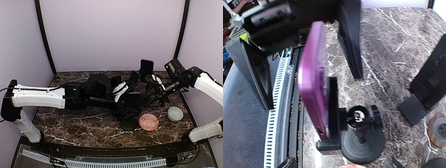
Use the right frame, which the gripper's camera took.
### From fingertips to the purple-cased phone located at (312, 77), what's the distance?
72 mm

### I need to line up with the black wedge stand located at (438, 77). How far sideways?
Right by 181 mm

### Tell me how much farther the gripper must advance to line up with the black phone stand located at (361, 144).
167 mm

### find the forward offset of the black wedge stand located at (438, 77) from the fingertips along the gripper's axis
136 mm

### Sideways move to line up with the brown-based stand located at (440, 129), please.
Right by 264 mm

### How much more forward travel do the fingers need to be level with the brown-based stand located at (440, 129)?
156 mm

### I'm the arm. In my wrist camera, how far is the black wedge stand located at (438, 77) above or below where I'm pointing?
Up by 30 mm

